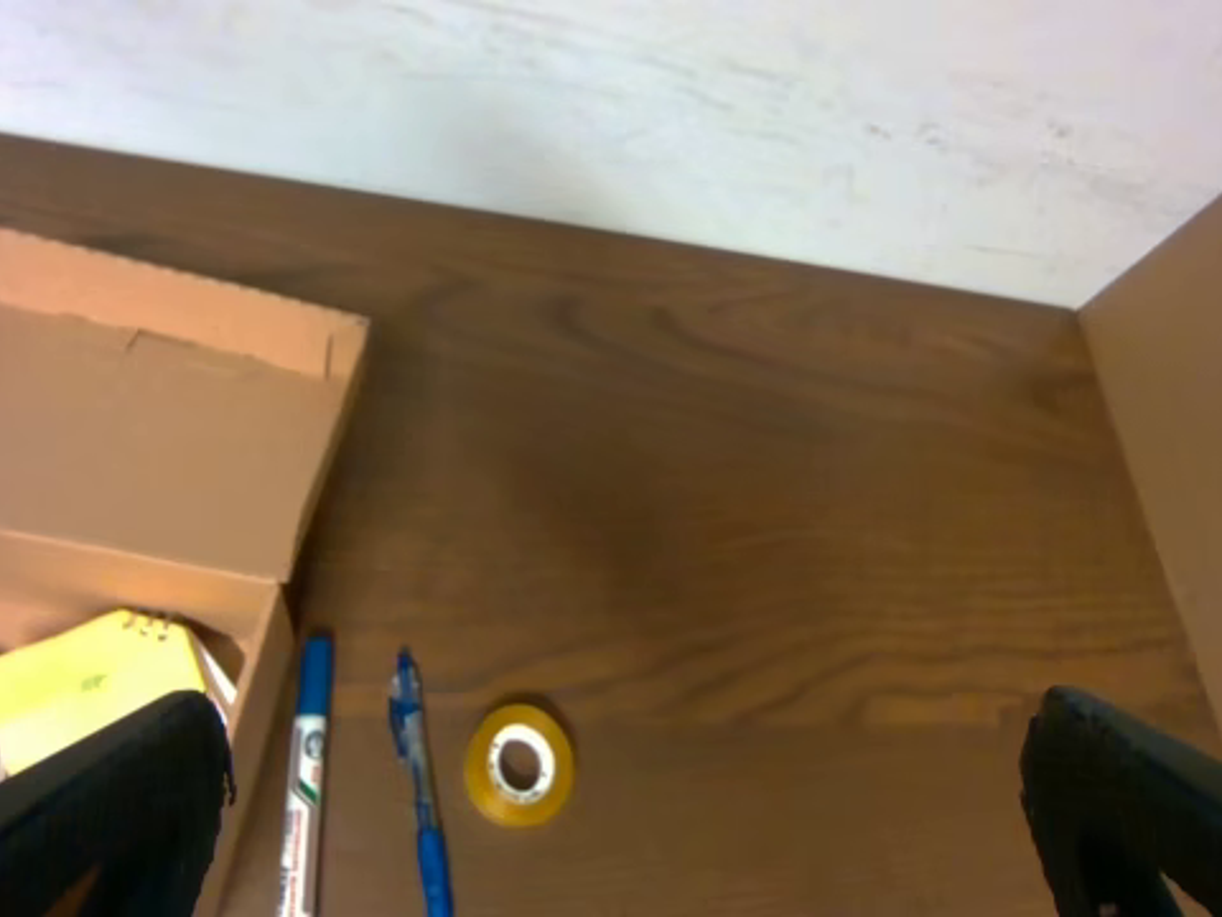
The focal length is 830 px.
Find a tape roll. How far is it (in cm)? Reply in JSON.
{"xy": [520, 806], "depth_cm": 40.9}
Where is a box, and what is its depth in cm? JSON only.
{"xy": [80, 403], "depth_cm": 37.5}
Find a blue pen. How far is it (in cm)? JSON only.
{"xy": [403, 689], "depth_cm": 42.8}
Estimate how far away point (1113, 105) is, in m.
0.531
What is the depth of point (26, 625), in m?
0.395
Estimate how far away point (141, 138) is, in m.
0.528
